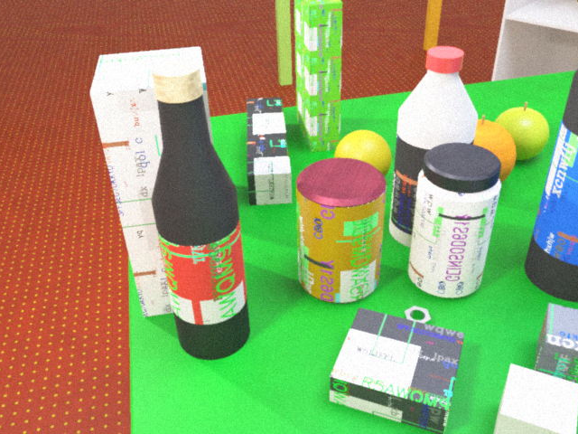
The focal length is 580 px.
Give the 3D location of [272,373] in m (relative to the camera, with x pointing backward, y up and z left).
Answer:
(-0.453, -0.122, 0.013)

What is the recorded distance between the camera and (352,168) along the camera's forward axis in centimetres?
48.9

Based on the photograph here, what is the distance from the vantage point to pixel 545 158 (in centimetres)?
71.1

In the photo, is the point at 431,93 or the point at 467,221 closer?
the point at 467,221

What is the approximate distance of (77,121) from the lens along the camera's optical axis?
94.41 inches

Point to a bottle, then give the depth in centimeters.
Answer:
(197, 221), 38.8 centimeters

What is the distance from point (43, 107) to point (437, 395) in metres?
2.503

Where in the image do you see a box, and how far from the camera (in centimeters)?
(397, 370), 41.5 centimeters

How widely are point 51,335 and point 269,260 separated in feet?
3.410

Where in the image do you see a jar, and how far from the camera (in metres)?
(453,219), 0.461 metres

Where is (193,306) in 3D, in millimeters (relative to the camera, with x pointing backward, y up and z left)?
(-432, -66, 71)

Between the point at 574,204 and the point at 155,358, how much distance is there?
1.167ft

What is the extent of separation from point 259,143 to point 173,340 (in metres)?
0.279

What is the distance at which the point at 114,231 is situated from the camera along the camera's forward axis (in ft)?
5.768

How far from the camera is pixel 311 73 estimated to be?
681mm

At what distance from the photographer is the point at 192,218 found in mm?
387

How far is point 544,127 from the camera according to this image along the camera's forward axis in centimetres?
67.5

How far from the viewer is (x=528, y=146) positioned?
0.676 metres
